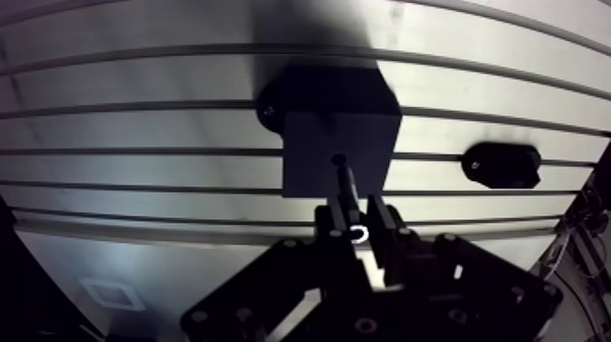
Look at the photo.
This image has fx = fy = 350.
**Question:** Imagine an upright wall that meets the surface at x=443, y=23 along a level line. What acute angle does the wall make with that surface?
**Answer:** 90°

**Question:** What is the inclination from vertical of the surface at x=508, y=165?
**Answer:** 34°

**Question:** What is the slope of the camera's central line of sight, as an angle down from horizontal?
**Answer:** 48°

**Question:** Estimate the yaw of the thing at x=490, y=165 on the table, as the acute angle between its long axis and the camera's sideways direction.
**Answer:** 1°

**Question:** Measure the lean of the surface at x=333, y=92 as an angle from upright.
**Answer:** 0°

